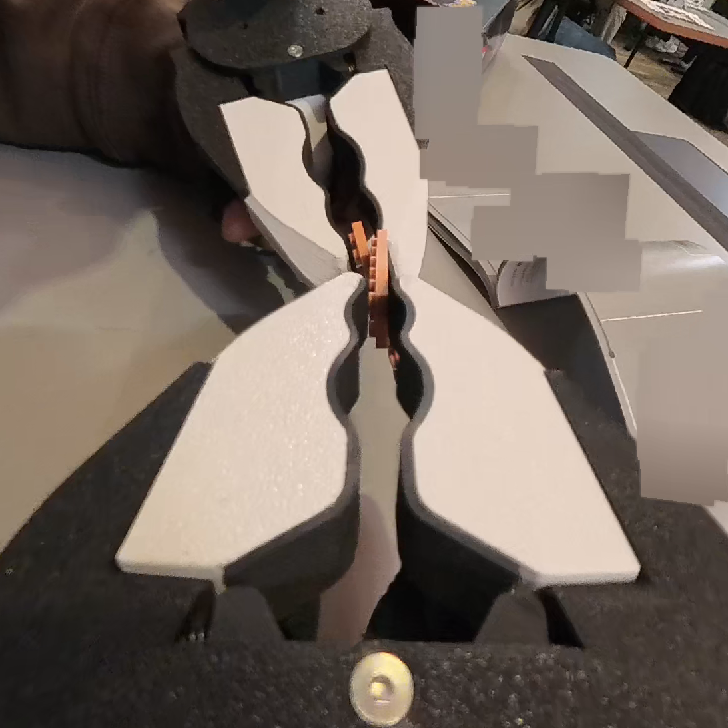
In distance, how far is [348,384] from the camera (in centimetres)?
10.3

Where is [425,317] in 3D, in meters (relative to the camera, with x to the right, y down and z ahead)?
(0.013, -0.011, 0.109)

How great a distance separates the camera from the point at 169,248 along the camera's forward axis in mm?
261

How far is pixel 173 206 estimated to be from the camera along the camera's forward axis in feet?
0.927

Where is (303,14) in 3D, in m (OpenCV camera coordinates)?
(-0.023, -0.137, 0.197)

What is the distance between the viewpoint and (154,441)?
82 millimetres

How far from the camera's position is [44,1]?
24.3 centimetres

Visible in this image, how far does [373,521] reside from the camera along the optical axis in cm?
19.5

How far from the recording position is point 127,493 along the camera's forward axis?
0.075 m

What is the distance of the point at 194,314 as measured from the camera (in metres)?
0.237

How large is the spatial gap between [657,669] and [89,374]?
0.661 feet

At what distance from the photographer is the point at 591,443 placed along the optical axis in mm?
82

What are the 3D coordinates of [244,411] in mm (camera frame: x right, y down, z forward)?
(-19, 7, 88)

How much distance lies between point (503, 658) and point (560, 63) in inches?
30.62
